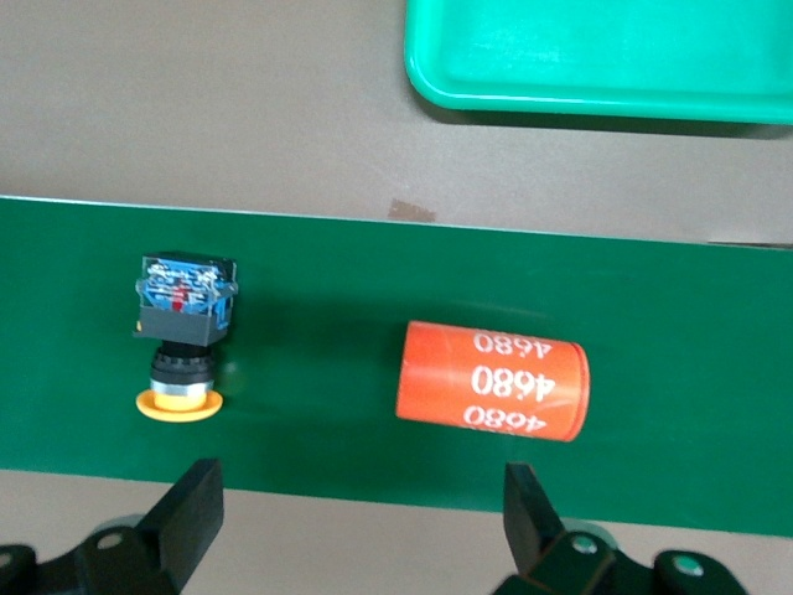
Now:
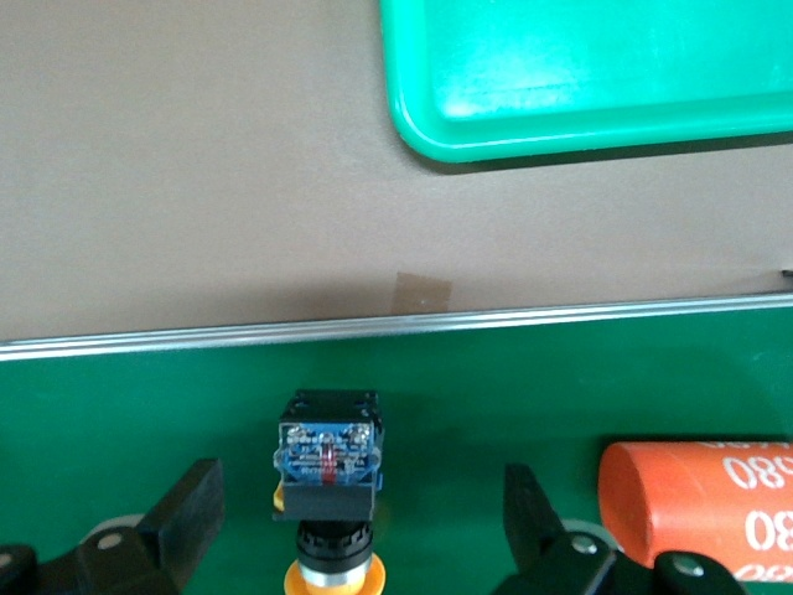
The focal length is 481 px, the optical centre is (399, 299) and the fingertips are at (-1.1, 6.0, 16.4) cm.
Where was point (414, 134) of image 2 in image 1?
[420, 80]
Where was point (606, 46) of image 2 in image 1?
[586, 36]
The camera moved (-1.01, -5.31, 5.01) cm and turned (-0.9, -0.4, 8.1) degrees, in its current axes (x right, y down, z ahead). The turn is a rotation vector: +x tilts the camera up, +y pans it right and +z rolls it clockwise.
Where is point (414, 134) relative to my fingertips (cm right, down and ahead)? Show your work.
In image 1: (420, 80)
Lens distortion: small
Without the rotation = (420, 80) rotated by (0.9, 0.4, -8.1) degrees = (392, 70)
Parallax in y = 70 - 134 = -64 px
Pixels from centre = 70 - 299 = -229 px
Depth = (focal length * move down - pixels from centre * move ahead) / parallax = (481 * (-5.31) - (-229) * 5.01) / (-64) = (-2554.11 - (-1147.29)) / (-64) = -1406.82 / (-64) = 22.0 cm
Right of the camera = (x - centre x) * depth / focal length = (414 - 399) * 22.0 / 481 = 0.7 cm
Down from the camera = (y - centre y) * depth / focal length = (134 - 299) * 22.0 / 481 = -7.5 cm
From the fingertips = (right, down, depth) - fingertips = (0.7, -7.5, 22.0) - (-1.1, 6.0, 16.4) = (1.8, -13.5, 5.6) cm
Between the fingers? no
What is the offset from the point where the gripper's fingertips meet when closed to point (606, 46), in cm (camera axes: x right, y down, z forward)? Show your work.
In image 1: (586, 36)
Lens distortion: small
Without the rotation = (586, 36) rotated by (0.9, 0.4, -8.1) degrees = (552, 1)
Parallax in x = 552 - 606 = -54 px
Pixels from centre = 552 - 399 = 153 px
Depth = (focal length * move right - pixels from centre * move ahead) / parallax = (481 * (-1.01) - 153 * 5.01) / (-54) = (-485.81 - 766.53) / (-54) = -1252.34 / (-54) = 23.2 cm
Right of the camera: about 10.0 cm
Down from the camera: about -12.4 cm
From the fingertips = (right, down, depth) - fingertips = (10.0, -12.4, 23.2) - (-1.1, 6.0, 16.4) = (11.1, -18.4, 6.8) cm
Between the fingers? no
